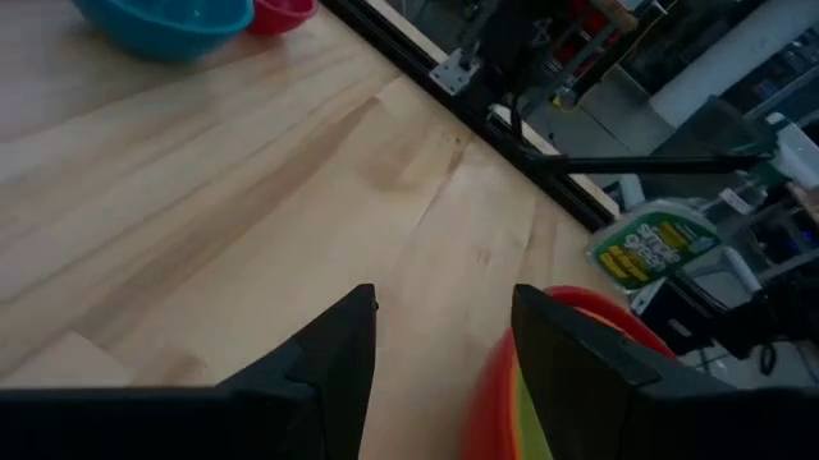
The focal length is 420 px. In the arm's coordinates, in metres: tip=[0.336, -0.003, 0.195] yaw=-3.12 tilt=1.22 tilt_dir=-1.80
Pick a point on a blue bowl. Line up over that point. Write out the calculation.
Blue bowl: pixel (166, 30)
Spot straight below the gripper: below the picture
Gap right in the picture ≈ -0.155 m
Gap up in the picture ≈ 0.270 m
Picture right, in the arm's axes = (cos(yaw), sin(yaw)) = (cos(-3.12), sin(-3.12)) = (-1.000, -0.022)
Picture up, in the arm's axes = (-sin(yaw), cos(yaw)) = (0.022, -1.000)
Move = gap right * picture right + gap up * picture up = -0.155 * (-1.000, -0.022) + 0.270 * (0.022, -1.000) = (0.161, -0.267) m
Target = tip + move = (0.336, -0.003) + (0.161, -0.267) = (0.497, -0.270) m
Length of the move = sqrt(0.161^2 + (-0.267)^2) = 0.312 m
Lined up to begin with (within 0.02 m)? 0.312 >= 0.02, so no
